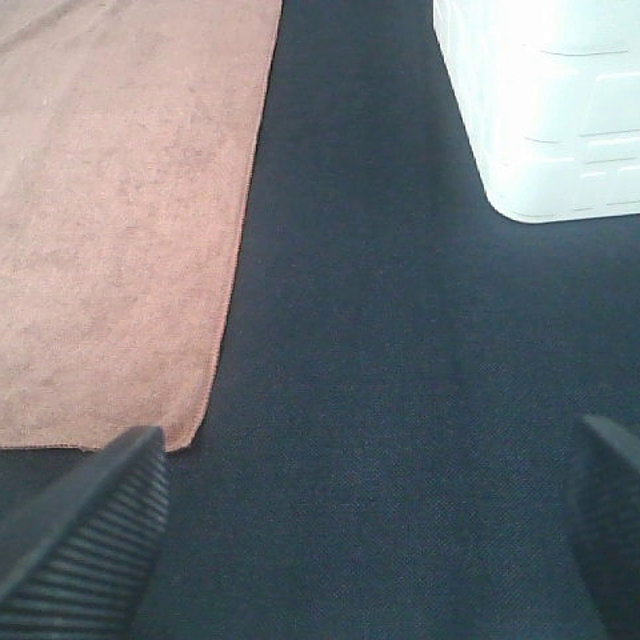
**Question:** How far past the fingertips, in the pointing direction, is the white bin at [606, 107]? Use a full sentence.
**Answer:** In the gripper's forward direction, the gap from the tips to the white bin measures 25.0 cm.

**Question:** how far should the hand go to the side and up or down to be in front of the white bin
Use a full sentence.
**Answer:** Pointing the fingers straight at the white bin calls for a shift of 12.9 cm right and 4.1 cm up.

